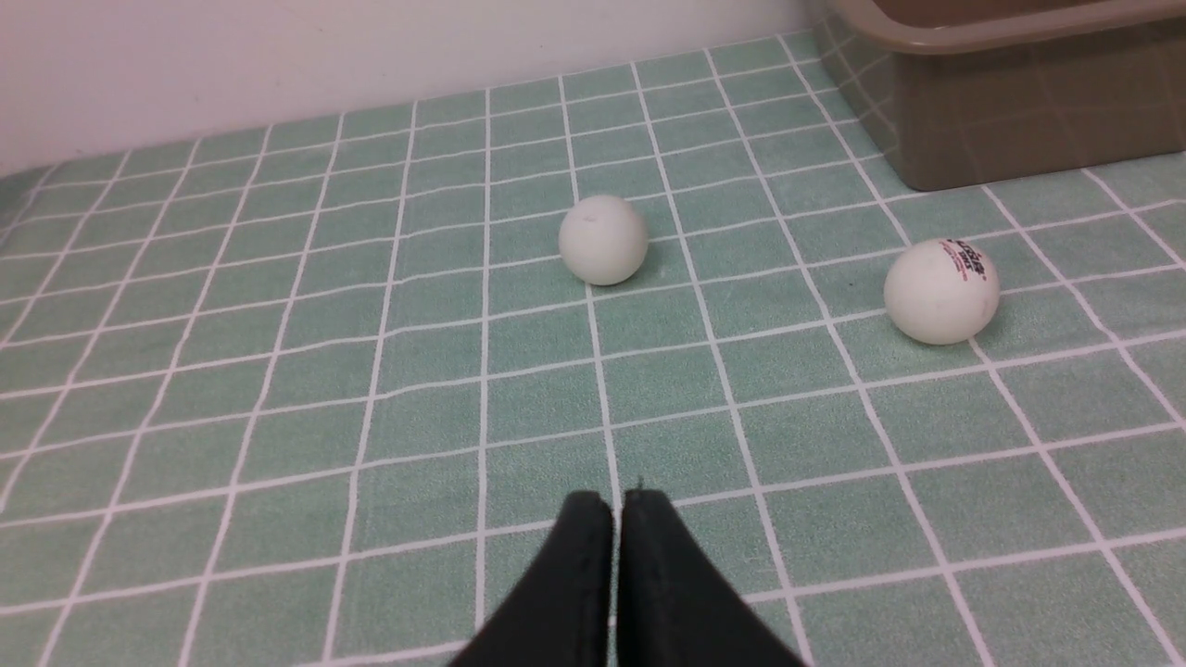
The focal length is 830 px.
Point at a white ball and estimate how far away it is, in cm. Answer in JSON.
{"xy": [940, 279], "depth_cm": 30.6}
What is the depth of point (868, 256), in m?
0.373
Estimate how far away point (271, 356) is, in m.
0.379
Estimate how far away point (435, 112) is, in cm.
54.3
